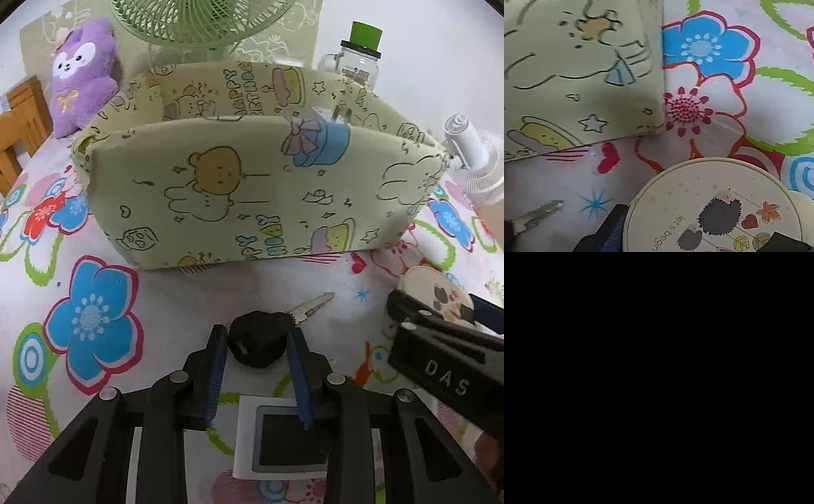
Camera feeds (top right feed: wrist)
- Can you tell how far the point at x=576, y=210 is from the camera?
1. 5.4 in 2. 16.4 in 3. 9.4 in
- 1
- Can you tell how far the round cream lid @ x=715, y=244 is from the camera?
1. 6.2 in 2. 10.4 in 3. 17.4 in 4. 3.7 in
- 4
- Can you tell how far the key @ x=522, y=220 is from the camera?
1. 1.9 in 2. 3.2 in 3. 1.1 in 4. 5.5 in
- 4
